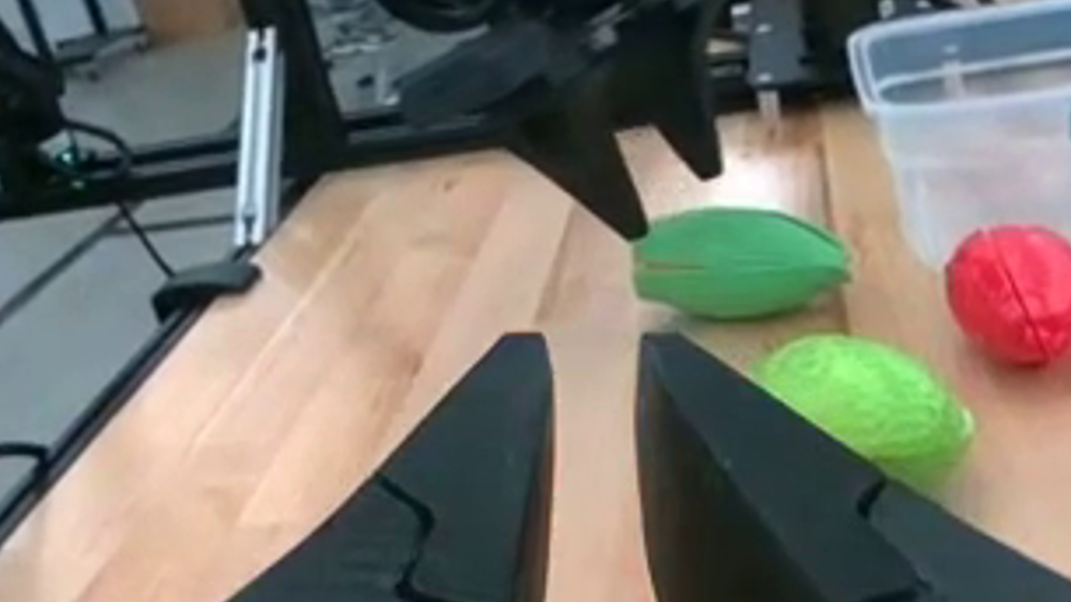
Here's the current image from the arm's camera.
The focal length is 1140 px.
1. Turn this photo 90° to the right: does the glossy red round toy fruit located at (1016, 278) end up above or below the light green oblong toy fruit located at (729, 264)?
below
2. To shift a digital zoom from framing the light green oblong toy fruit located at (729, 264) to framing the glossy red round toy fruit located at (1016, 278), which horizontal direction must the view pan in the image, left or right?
right
